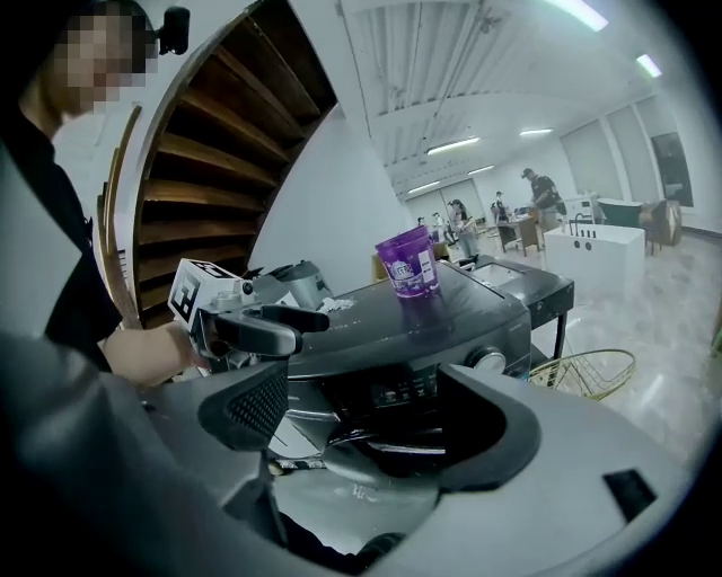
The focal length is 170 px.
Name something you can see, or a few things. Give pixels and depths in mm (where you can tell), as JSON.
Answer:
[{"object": "round door", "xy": [351, 462]}, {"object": "level control panel", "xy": [406, 389], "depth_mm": 255}]

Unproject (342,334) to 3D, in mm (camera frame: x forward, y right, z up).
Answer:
(413, -50, -124)

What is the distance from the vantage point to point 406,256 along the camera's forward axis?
42.1cm

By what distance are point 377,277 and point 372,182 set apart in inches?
38.88

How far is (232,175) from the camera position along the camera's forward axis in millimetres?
946

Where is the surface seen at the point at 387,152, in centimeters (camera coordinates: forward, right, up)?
(267.3, 45.8, 242.8)

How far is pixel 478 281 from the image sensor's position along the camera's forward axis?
1.223ft

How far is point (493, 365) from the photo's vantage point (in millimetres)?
212

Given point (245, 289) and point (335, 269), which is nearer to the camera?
point (245, 289)

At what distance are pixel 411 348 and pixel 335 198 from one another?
155.9 centimetres

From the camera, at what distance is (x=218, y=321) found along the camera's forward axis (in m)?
0.15

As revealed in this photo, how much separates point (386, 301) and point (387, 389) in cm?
28.1

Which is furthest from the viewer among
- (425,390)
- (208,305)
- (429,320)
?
(429,320)

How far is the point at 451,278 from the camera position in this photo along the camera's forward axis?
46.4 cm

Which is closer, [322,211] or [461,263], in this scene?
[461,263]

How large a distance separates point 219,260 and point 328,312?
1431 millimetres

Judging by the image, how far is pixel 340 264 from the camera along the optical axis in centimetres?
162.8

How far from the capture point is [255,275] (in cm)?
70.8
